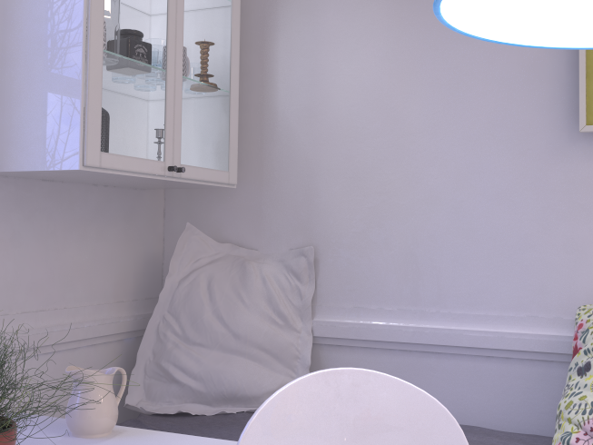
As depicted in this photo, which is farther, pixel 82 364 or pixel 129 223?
pixel 129 223

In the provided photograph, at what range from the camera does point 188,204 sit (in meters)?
3.08

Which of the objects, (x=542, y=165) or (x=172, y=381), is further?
(x=172, y=381)

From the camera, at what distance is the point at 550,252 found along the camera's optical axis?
98.7 inches

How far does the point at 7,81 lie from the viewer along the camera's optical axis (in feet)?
7.29

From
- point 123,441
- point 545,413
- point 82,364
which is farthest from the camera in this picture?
point 82,364

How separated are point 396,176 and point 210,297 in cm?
77

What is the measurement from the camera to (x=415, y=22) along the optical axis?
271 centimetres

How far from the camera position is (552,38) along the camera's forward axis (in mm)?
1403

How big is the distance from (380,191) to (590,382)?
966 millimetres

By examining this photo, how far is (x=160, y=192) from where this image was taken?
3.10m

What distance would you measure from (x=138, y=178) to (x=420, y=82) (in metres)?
1.00

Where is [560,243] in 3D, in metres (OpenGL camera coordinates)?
(0.82, -0.07, -2.49)

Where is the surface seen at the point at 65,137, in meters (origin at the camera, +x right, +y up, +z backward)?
(-0.61, 0.22, -2.13)

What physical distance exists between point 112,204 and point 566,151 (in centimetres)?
154

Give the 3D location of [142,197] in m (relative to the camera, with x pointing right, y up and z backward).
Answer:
(-0.57, 0.09, -3.00)

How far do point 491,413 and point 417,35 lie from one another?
127 centimetres

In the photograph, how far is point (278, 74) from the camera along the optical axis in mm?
2927

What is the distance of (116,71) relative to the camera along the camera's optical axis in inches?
87.6

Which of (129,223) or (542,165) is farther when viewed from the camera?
(129,223)

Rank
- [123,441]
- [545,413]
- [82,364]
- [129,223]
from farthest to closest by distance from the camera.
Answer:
1. [129,223]
2. [82,364]
3. [545,413]
4. [123,441]

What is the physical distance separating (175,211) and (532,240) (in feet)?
4.40

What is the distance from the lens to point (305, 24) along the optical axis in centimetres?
288
